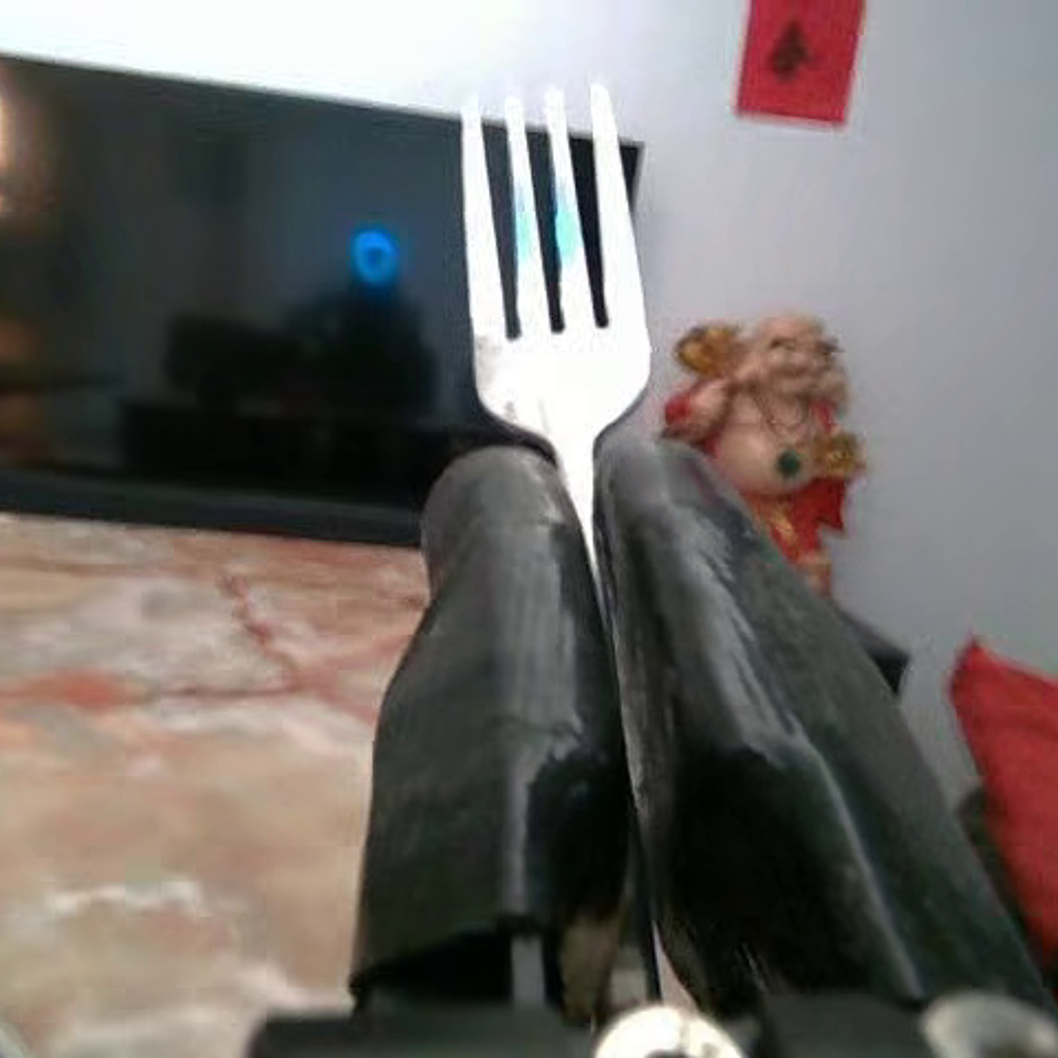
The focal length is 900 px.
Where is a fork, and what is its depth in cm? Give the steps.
Position in the image: (563, 384)
Edges: (475, 344), (646, 329)
Apparent size = sqrt((646 - 475)^2 + (344 - 329)^2) = 172 px
True size: about 2.2 cm
Distance = focal length * true size / apparent size = 900 * 2.2 / 172 = 11.5 cm
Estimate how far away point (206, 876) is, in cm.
35.2
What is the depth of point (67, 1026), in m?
0.272
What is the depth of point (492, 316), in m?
0.126
